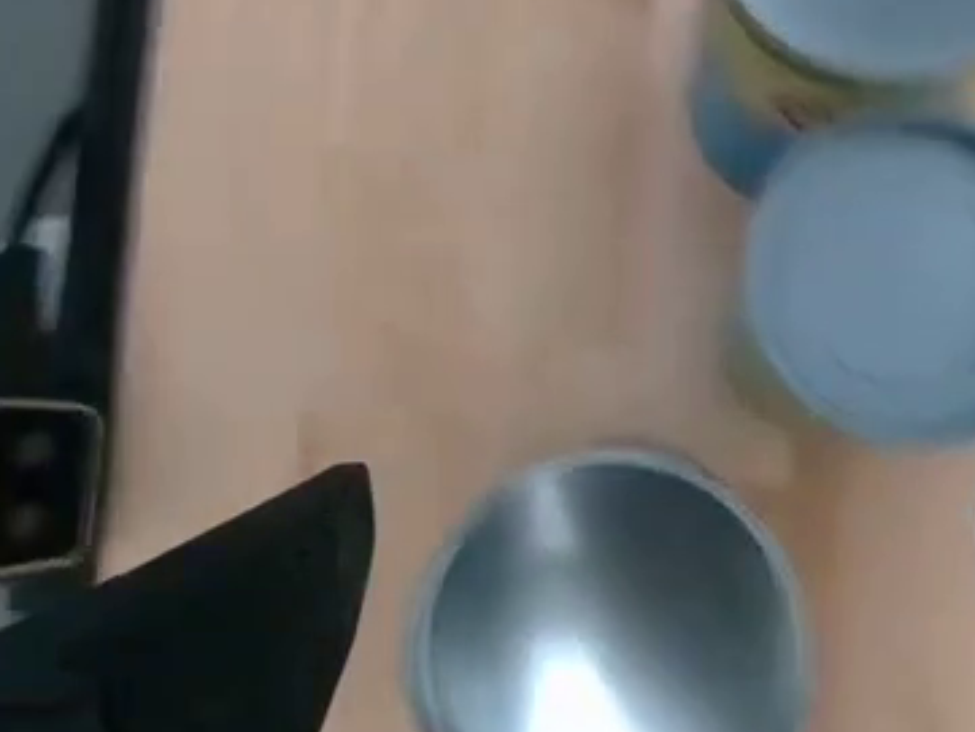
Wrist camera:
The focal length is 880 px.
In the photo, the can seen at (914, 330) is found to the right of the gripper.
